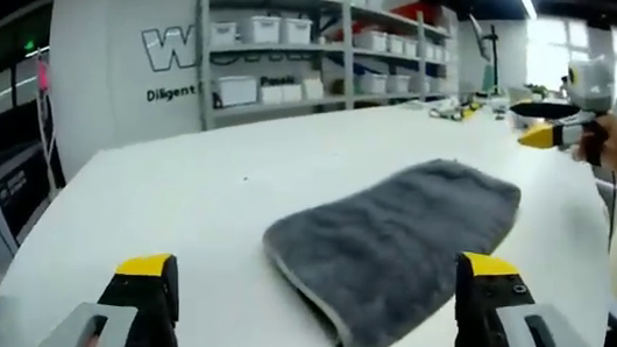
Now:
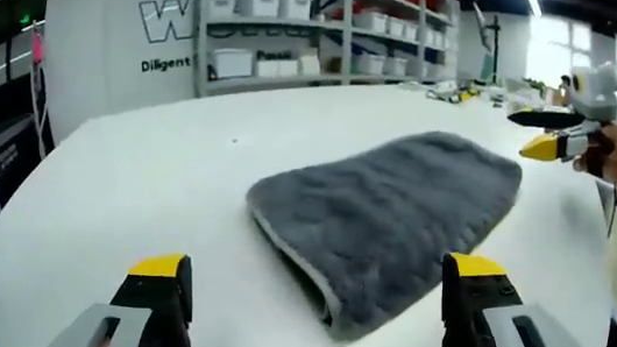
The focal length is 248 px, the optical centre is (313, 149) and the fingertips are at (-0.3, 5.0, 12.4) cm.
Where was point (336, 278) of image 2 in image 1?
[346, 310]
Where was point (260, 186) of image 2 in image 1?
[276, 228]
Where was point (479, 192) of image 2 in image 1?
[477, 218]
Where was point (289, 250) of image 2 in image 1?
[305, 288]
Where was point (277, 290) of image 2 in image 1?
[294, 322]
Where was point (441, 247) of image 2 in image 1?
[440, 276]
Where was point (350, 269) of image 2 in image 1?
[360, 300]
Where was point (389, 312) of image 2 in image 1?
[393, 336]
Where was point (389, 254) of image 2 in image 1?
[393, 286]
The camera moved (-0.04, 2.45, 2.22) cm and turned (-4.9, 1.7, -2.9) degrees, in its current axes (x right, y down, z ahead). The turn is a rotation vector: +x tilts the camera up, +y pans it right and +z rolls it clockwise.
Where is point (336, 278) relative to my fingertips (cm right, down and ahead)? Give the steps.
Match in image 1: (346, 310)
Lens distortion: too large to triangulate
Depth ~ 13.7 cm
Right of the camera ~ 1.4 cm
Down from the camera ~ 7.9 cm
Offset = (right, down, depth) - fingertips = (1.4, 7.9, 13.7) - (-0.3, 5.0, 12.4) = (1.7, 2.9, 1.3) cm
Would the fingertips close on that exact spot? no
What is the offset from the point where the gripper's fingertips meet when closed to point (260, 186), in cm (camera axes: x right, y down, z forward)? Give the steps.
Match in image 1: (276, 228)
Lens distortion: too large to triangulate
Depth ~ 24.6 cm
Right of the camera ~ -5.5 cm
Down from the camera ~ 3.8 cm
Offset = (right, down, depth) - fingertips = (-5.5, 3.8, 24.6) - (-0.3, 5.0, 12.4) = (-5.2, -1.2, 12.2) cm
Would the fingertips close on that exact spot? no
